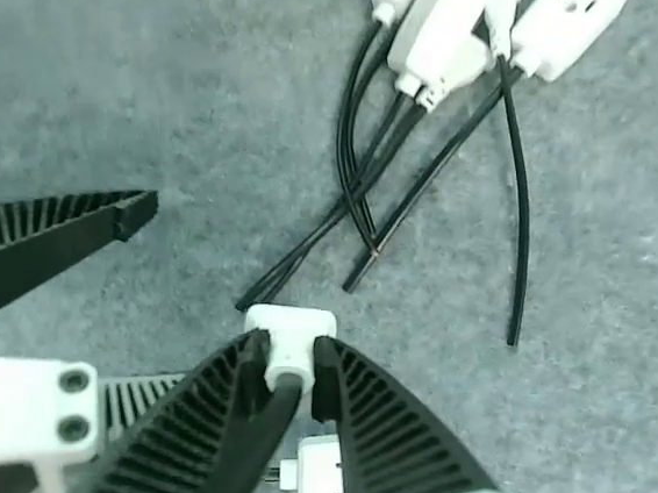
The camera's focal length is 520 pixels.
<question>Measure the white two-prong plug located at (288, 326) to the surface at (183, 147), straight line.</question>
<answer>about 17.2 cm</answer>
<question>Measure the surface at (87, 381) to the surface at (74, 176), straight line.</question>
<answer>about 20.8 cm</answer>
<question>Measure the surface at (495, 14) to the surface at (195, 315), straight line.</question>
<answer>about 19.4 cm</answer>
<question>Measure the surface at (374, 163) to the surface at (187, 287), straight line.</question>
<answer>about 10.9 cm</answer>
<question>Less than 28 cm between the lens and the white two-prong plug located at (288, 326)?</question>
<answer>yep</answer>
